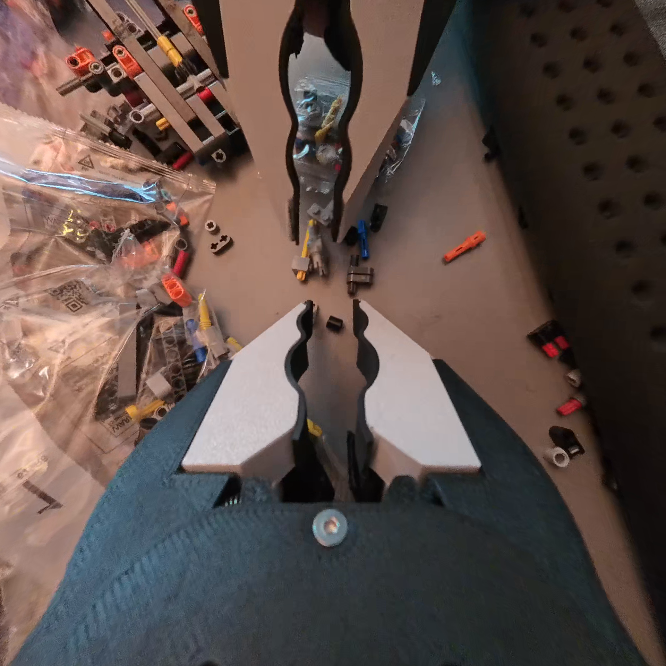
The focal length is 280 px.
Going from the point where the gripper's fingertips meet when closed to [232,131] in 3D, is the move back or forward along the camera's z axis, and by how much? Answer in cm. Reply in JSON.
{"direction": "forward", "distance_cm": 2.1}

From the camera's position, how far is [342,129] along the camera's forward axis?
113 millimetres

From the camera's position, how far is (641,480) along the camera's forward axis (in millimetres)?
126

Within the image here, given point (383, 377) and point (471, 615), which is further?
point (383, 377)

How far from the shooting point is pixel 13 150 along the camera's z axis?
6.20 inches

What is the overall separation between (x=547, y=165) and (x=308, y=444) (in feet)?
0.64

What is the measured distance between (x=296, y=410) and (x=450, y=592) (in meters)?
0.05

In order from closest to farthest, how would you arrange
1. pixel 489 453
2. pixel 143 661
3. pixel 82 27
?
pixel 143 661 < pixel 489 453 < pixel 82 27

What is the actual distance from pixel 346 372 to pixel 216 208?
0.14 m

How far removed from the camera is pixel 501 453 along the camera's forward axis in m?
0.07

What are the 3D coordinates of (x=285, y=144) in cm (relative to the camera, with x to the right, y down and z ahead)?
(-1.9, -7.4, 11.0)

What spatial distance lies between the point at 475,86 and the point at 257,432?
24.5 centimetres

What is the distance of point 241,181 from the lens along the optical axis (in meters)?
0.18

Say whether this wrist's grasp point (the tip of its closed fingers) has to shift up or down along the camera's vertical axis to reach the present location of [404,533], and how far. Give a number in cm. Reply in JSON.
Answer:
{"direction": "down", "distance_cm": 5.0}

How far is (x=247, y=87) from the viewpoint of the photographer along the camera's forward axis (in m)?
0.10

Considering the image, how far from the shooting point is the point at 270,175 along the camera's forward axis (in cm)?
11.9

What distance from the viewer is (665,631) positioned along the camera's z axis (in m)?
0.13

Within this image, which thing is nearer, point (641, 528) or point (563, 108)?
point (641, 528)

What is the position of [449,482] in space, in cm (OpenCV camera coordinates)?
(2.5, 3.2, 6.0)

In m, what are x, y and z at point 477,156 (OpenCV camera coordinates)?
(0.091, -0.111, 0.175)

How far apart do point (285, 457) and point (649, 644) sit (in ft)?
0.67

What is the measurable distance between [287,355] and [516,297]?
0.458 feet

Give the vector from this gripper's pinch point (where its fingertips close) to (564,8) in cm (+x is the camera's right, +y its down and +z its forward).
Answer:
(13.6, -17.6, 1.3)

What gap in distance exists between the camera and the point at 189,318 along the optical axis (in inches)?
5.97

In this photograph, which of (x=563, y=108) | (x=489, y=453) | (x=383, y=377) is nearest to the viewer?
(x=489, y=453)

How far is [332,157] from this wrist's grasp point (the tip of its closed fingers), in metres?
0.10

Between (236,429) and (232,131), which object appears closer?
(236,429)
